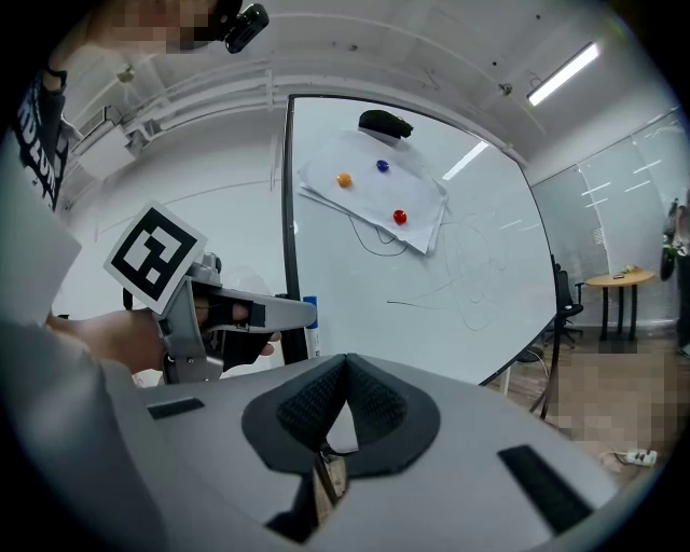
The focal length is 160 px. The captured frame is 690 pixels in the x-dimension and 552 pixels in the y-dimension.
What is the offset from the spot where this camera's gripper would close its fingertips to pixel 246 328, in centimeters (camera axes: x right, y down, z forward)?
(-7.9, -0.8, 1.4)

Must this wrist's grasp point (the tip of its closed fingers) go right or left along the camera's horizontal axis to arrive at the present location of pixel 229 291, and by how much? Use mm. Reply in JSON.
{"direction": "left", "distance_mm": 85}

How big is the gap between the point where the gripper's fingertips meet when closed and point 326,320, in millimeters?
165

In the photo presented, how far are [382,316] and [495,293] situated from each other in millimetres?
353

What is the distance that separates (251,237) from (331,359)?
1.33 metres

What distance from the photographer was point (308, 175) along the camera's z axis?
28.1 centimetres

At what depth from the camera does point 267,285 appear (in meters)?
1.12

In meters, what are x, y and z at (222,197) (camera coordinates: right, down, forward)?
(-1.098, -0.677, 1.143)

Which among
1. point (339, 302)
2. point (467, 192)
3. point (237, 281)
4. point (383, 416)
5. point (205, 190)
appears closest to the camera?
point (383, 416)

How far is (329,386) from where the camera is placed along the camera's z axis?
83 millimetres

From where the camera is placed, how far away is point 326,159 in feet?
0.99

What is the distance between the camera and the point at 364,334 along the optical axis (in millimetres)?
277

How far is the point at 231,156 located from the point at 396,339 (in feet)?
6.62

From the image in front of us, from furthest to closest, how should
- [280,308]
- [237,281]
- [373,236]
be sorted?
[237,281] → [373,236] → [280,308]

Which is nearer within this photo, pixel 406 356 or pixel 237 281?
pixel 406 356

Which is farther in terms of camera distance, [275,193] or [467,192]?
[275,193]

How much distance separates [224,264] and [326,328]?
1224 mm

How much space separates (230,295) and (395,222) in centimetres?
30.3

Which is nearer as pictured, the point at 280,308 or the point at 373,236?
the point at 280,308

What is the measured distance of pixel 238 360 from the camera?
153 mm

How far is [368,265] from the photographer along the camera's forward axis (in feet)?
0.96

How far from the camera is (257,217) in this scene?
46.49 inches

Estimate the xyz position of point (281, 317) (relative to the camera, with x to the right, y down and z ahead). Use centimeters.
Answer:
(-6.1, 4.0, 14.2)

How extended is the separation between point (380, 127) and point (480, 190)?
36.9 cm

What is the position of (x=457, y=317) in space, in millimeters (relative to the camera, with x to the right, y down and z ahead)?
(248, 97, 319)

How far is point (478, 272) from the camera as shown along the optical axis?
349 millimetres

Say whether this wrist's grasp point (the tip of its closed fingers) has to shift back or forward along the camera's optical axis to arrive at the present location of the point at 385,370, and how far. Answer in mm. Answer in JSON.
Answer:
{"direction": "back", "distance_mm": 26}
